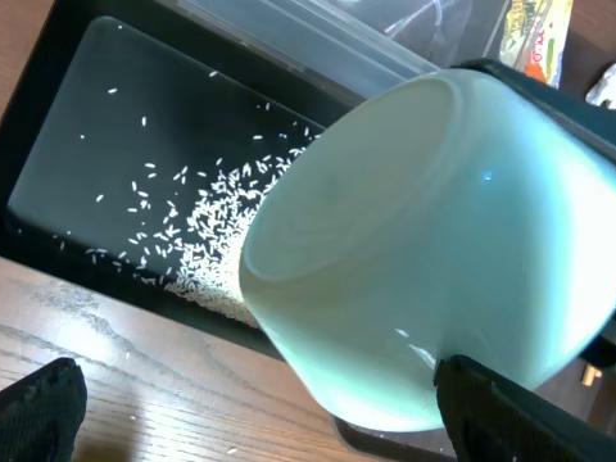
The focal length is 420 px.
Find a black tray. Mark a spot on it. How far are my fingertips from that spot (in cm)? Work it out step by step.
Where the fingertips would meet: at (254, 379), depth: about 9.5 cm
Black tray: at (31, 203), depth: about 29.3 cm
Forward = object depth - fingertip depth = 29.3 - 9.5 = 19.8 cm
Right of the fingertips: about -16.0 cm
Down from the fingertips: about -5.4 cm
Distance = sqrt(forward^2 + right^2 + down^2) = sqrt(19.8^2 + (-16.0)^2 + (-5.4)^2) = 26.0 cm
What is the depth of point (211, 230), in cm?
32.1
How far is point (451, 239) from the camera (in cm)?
9.6
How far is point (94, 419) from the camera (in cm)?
31.3
